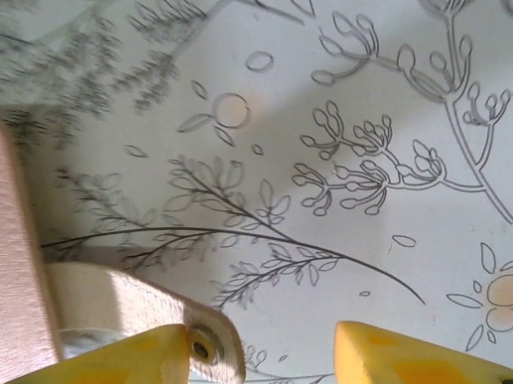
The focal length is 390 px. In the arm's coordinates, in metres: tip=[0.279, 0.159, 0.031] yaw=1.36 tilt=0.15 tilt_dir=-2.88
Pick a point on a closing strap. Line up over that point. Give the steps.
Closing strap: at (196, 339)
Spot straight below the gripper: (265, 290)
Error right in the picture ≈ -0.017 m
Error up in the picture ≈ -0.005 m
Picture right, in the arm's axes = (cos(yaw), sin(yaw)) = (cos(1.36), sin(1.36)) = (0.209, 0.978)
Picture up, in the arm's axes = (-sin(yaw), cos(yaw)) = (-0.978, 0.209)
Move = error right × picture right + error up × picture up = -0.017 × (0.209, 0.978) + (-0.005) × (-0.978, 0.209) = (0.001, -0.018) m
Target = tip + move = (0.279, 0.159) + (0.001, -0.018) = (0.280, 0.141) m
Length of the move = √(0.001² + (-0.018)²) = 0.018 m
Lined up to begin with (within 0.02 m)? 0.018 < 0.02, so yes
